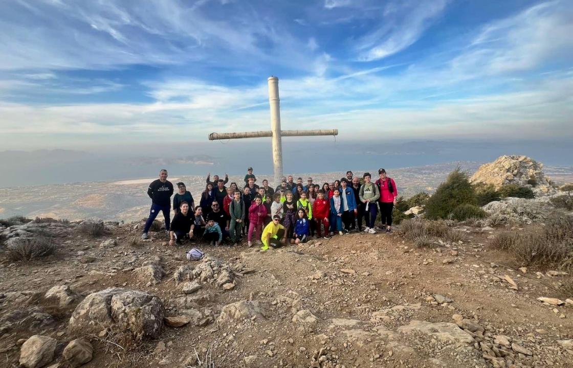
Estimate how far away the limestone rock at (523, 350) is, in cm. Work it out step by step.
Edges: (511, 345), (532, 354)
Real size ≈ 23.8 cm
Apparent size = sqrt((532 - 511)^2 + (354 - 345)^2) = 23 px
Focal length ≈ 260 px
Distance = focal length * real size / apparent size = 260 * 23.8 / 23 = 269.0 cm
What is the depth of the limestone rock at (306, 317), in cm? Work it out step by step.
Edges: (293, 316), (317, 319)
Real size ≈ 32.0 cm
Apparent size = sqrt((317 - 293)^2 + (319 - 316)^2) = 24 px
Distance = focal length * real size / apparent size = 260 * 32.0 / 24 = 346.7 cm
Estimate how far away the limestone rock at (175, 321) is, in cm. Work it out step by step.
Edges: (165, 322), (190, 320)
Real size ≈ 33.0 cm
Apparent size = sqrt((190 - 165)^2 + (322 - 320)^2) = 25 px
Distance = focal length * real size / apparent size = 260 * 33.0 / 25 = 343.2 cm
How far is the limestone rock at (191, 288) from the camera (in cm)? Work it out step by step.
Edges: (181, 289), (201, 286)
Real size ≈ 33.4 cm
Apparent size = sqrt((201 - 181)^2 + (289 - 286)^2) = 20 px
Distance = focal length * real size / apparent size = 260 * 33.4 / 20 = 434.2 cm
